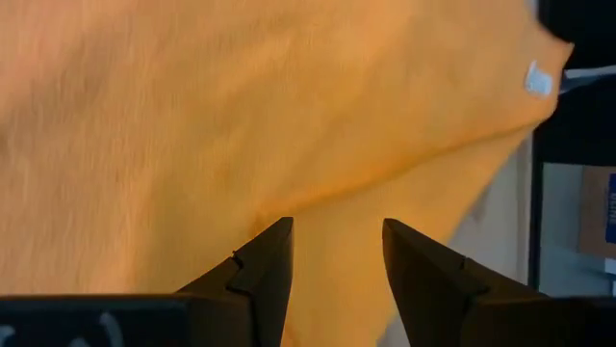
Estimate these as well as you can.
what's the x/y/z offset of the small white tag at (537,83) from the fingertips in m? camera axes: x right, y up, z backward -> (0.164, 0.091, -0.128)
